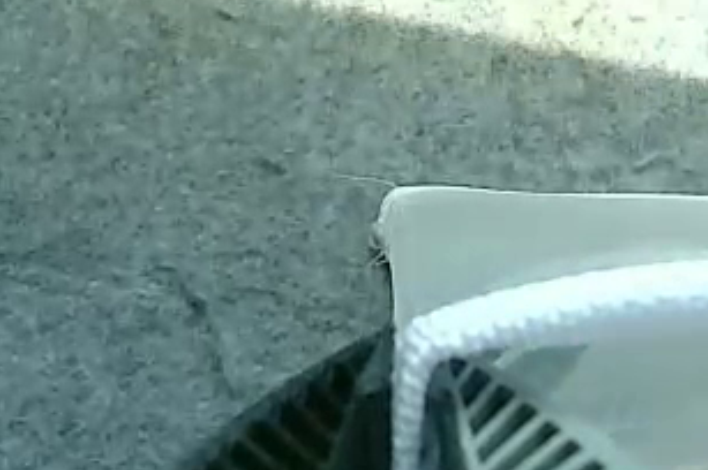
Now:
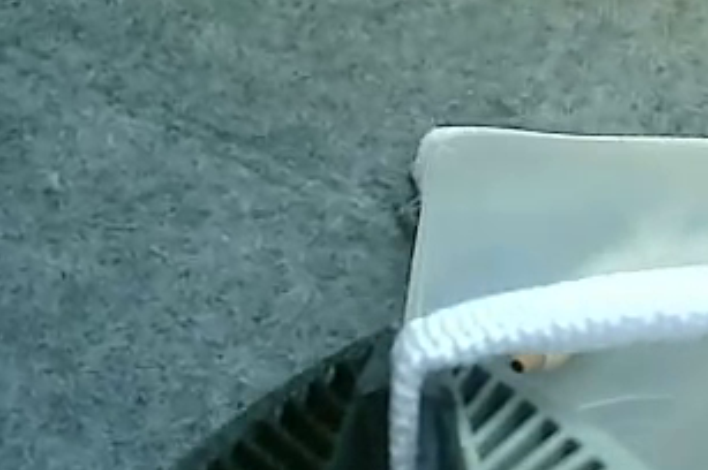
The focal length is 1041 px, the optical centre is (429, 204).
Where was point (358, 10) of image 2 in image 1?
[110, 104]
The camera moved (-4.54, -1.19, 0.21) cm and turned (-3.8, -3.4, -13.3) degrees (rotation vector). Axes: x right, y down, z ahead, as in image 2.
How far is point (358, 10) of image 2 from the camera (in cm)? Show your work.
In image 1: (110, 104)
Lens distortion: small
Corrected for the turn = (110, 104) rotated by (3.8, 3.4, 13.3) degrees = (212, -27)
Parallax in x = 212 - 358 = -146 px
Pixels from centre = 212 - 429 = -217 px
Depth = (focal length * move right - pixels from centre * move ahead) / parallax = (1041 * (-4.54) - (-217) * 0.21) / (-146) = (-4726.14 - (-45.57)) / (-146) = -4680.57 / (-146) = 32.1 cm
